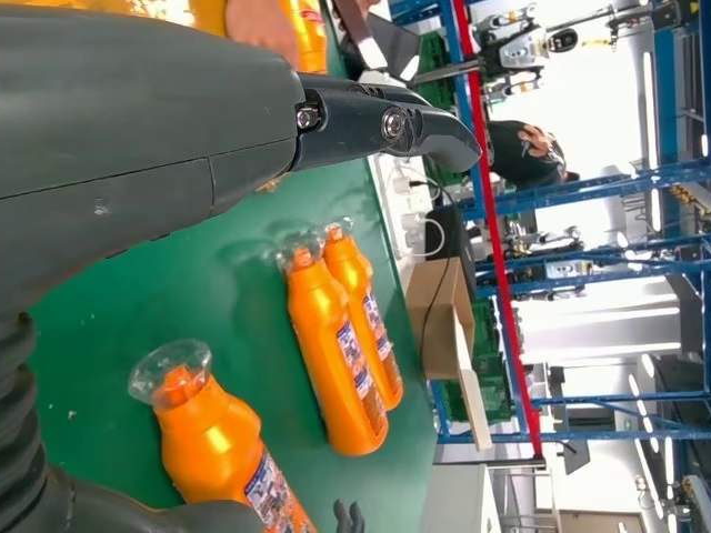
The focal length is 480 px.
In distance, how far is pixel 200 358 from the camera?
1.176 ft

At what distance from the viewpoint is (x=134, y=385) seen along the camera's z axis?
34.2 centimetres

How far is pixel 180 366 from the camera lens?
1.150 ft

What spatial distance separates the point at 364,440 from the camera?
23.71 inches

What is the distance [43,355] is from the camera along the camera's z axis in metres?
0.291
